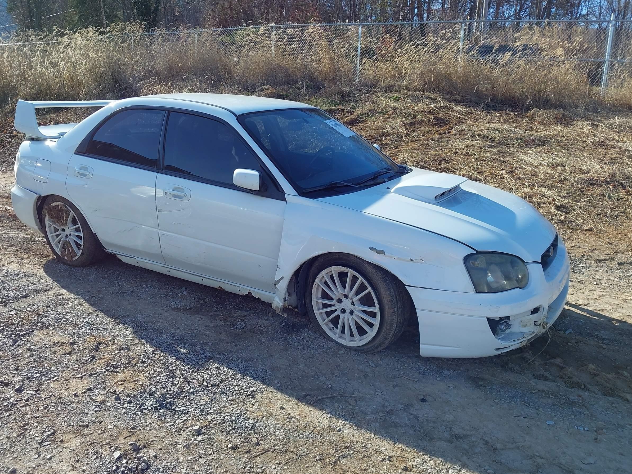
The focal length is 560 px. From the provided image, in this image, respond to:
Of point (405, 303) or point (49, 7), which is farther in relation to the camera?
point (49, 7)

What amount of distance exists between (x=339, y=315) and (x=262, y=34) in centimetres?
1196

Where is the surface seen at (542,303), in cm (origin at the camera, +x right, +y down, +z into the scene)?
(144, 42, 356)

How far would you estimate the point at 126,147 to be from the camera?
4.70 metres

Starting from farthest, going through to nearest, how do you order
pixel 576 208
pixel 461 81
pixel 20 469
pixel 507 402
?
pixel 461 81, pixel 576 208, pixel 507 402, pixel 20 469

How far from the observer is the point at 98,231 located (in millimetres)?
4899

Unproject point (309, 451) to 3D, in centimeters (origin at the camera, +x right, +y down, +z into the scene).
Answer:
(-4, 112, 289)

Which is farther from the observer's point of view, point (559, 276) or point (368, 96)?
point (368, 96)

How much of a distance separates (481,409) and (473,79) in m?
10.1

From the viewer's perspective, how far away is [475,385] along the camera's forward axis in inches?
137

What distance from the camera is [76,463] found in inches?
109

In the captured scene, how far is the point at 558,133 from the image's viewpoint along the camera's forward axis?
975 cm

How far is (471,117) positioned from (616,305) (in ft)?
22.2

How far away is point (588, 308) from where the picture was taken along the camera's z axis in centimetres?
459

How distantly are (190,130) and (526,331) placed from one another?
114 inches

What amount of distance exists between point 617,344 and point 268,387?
2.52 metres

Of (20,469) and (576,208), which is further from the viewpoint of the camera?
(576,208)

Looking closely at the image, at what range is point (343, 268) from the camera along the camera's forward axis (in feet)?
12.3

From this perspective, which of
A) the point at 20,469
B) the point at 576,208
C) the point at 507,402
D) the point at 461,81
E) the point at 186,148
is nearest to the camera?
the point at 20,469

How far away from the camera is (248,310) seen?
4511 millimetres

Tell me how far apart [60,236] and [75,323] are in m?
1.37

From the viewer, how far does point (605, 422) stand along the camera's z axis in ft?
10.3

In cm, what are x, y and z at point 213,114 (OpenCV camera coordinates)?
(-80, -96, 435)
